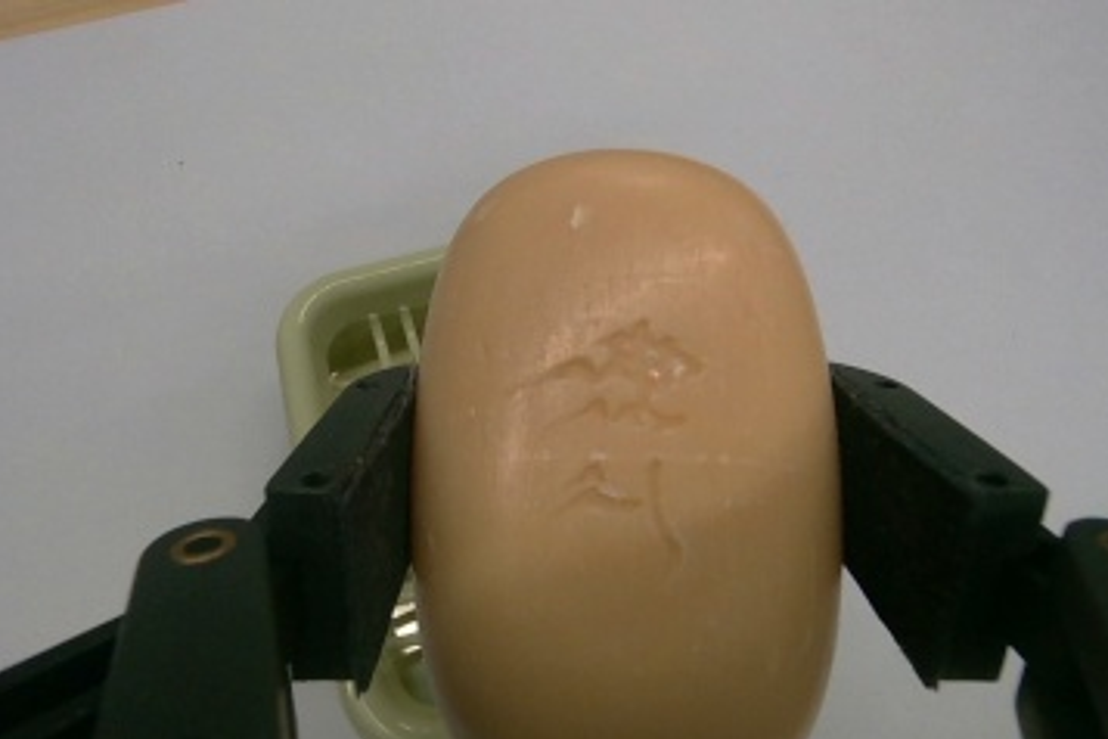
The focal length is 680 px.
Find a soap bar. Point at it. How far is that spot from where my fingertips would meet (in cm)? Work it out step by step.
Where the fingertips would meet: at (603, 417), depth ≈ 11.4 cm
Soap bar: at (625, 445), depth ≈ 7.4 cm
Ahead = object depth − fingertip depth = 7.4 − 11.4 = -4.0 cm
Right of the fingertips ≈ -0.1 cm
Down from the fingertips ≈ 0.0 cm
Distance = √(ahead² + right² + down²) = √((-4.0)² + (-0.1)² + 0.0²) = 4.0 cm
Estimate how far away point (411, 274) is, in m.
0.185
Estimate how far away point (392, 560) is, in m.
0.080
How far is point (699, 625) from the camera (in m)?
0.072
